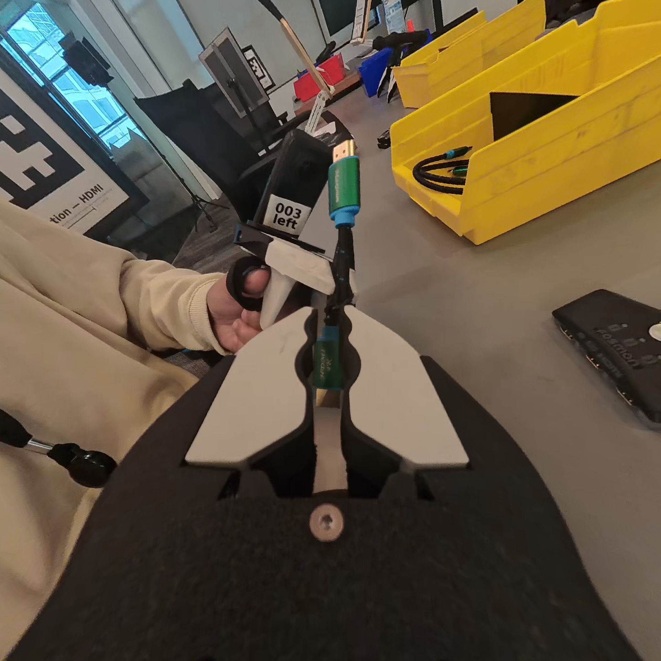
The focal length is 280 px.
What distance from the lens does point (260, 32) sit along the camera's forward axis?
12.072 feet

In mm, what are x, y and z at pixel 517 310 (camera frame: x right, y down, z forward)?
(161, -18, 240)

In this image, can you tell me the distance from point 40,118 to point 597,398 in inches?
31.04

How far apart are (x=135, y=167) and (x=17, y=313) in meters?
4.83

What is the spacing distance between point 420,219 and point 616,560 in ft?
1.24

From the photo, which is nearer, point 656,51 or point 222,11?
point 656,51

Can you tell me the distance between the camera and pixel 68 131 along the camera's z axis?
47.1 centimetres

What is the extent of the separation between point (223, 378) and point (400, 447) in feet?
0.18

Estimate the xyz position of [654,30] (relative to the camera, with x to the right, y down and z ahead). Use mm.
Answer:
(352, -326, 301)

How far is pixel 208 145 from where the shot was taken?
1.09 m

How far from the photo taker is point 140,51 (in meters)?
3.67

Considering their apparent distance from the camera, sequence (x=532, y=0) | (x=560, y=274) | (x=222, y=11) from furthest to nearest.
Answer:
(x=222, y=11) → (x=532, y=0) → (x=560, y=274)

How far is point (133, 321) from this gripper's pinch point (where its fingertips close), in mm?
348

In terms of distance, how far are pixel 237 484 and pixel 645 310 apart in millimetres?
256

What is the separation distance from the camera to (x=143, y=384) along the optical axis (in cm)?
32.4

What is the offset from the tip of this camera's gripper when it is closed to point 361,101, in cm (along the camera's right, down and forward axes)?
(13.6, -98.4, 106.2)

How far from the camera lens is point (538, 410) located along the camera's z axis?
185mm

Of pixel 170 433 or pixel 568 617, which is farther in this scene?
pixel 170 433

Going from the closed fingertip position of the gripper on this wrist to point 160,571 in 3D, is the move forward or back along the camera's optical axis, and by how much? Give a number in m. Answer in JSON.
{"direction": "back", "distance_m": 0.100}

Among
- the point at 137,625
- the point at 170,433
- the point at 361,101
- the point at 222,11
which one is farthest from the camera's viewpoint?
the point at 222,11

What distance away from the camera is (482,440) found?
6.8 centimetres

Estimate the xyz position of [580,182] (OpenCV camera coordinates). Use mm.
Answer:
(252, -149, 280)

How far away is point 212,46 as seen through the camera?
4.530ft

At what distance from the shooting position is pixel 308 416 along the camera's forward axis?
0.07m

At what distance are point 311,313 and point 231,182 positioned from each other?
1.18m

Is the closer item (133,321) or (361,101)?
(133,321)

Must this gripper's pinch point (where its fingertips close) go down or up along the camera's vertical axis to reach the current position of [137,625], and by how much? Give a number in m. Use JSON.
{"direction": "down", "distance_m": 0.051}
